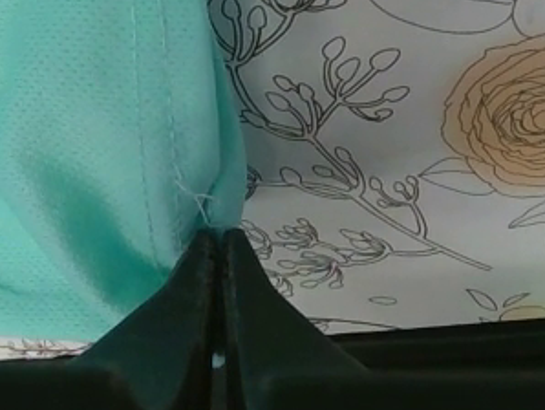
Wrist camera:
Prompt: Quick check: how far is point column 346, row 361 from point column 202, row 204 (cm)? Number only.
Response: 6.0

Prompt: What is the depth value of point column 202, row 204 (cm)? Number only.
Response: 13.9

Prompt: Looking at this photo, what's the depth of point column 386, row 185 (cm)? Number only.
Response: 15.8

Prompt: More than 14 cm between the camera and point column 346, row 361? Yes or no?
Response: No.

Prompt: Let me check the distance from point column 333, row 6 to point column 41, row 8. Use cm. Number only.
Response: 5.2

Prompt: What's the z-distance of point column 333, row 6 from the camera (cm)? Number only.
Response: 12.8

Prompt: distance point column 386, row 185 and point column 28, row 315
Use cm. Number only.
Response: 9.5

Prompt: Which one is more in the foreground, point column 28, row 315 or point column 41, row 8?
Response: point column 41, row 8

